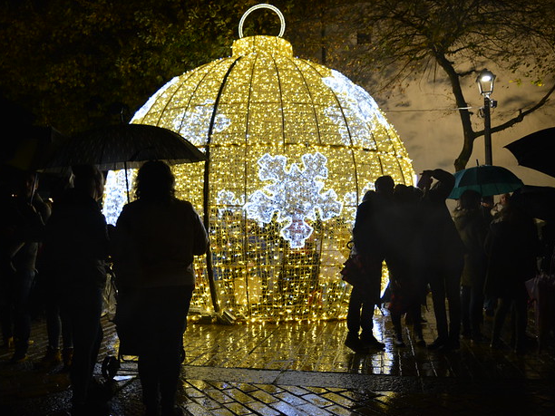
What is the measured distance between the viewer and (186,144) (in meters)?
6.01

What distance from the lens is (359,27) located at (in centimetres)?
1717

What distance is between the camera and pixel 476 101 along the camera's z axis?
17.8m

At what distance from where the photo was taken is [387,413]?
4408mm

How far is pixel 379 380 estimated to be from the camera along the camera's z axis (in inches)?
208

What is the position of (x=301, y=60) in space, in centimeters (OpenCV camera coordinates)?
(37, -228, 933)

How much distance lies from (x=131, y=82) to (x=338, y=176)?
22.8 feet

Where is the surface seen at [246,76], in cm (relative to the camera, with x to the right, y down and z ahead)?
(-44, -186, 853)

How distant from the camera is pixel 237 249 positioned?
25.7ft

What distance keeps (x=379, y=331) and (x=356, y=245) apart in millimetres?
1703

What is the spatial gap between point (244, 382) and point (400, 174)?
4.46 m

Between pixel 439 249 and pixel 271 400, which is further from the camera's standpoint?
pixel 439 249

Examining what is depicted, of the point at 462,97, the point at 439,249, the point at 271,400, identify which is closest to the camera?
the point at 271,400

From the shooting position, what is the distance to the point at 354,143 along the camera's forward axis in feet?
27.3

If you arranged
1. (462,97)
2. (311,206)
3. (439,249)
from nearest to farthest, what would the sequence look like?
1. (439,249)
2. (311,206)
3. (462,97)

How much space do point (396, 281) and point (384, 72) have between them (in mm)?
12516

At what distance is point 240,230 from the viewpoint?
7.83 meters

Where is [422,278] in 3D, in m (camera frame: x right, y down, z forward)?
(1.57, 0.77, 6.53)

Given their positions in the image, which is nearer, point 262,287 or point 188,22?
point 262,287

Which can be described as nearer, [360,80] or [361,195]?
[361,195]

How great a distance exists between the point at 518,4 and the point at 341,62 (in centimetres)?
491

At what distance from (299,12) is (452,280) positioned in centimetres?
1088

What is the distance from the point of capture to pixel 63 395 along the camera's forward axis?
491cm
